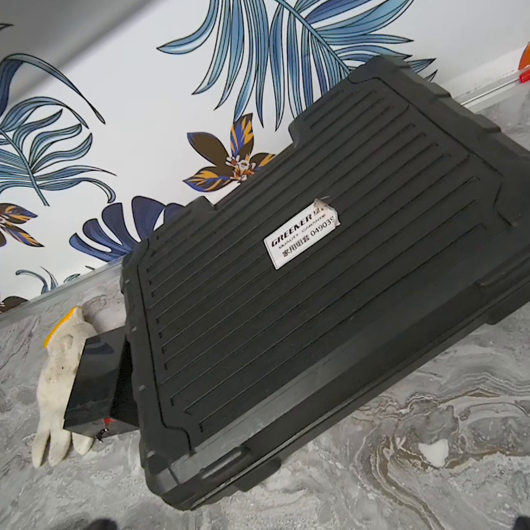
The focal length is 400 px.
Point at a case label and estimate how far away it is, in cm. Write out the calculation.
Position in the image: (315, 221)
Endpoints: (270, 256), (333, 208)
Span in pixels = sqrt((333 - 270)**2 + (256 - 208)**2) = 79 px
Actual span ~ 6.6 cm
Distance from the camera = focal length * actual span / span in pixels = 400 * 6.6 / 79 = 33.4 cm
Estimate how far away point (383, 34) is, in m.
0.403
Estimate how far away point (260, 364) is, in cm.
29.7
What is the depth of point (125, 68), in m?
0.413
